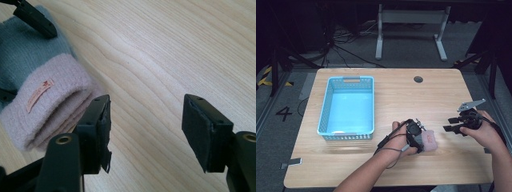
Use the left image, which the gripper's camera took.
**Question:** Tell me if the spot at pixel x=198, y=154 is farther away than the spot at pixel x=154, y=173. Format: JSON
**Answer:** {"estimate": false}

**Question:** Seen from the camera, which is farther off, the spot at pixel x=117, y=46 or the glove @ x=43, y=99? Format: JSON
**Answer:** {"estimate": "spot at pixel x=117, y=46"}

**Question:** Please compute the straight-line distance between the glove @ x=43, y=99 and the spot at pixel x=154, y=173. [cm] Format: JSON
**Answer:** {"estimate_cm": 10.8}

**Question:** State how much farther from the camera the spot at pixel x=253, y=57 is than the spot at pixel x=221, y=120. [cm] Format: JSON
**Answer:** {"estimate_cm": 10.0}

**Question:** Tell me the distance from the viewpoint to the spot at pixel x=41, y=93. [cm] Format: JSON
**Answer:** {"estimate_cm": 14.0}

